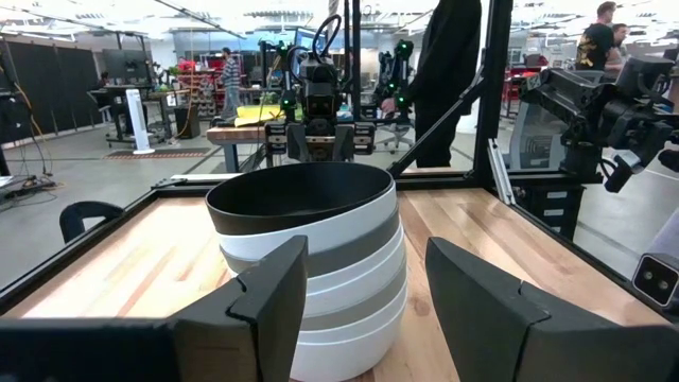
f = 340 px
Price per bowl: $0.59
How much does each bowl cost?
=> Each bowl costs $0.59.
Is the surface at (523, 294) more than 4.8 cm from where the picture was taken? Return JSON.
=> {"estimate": true}
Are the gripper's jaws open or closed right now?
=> Open
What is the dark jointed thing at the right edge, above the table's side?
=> A black robot arm
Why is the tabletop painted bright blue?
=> It isn't blue; it's light brown wood.
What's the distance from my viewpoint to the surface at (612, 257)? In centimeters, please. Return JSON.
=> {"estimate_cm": 209.5}
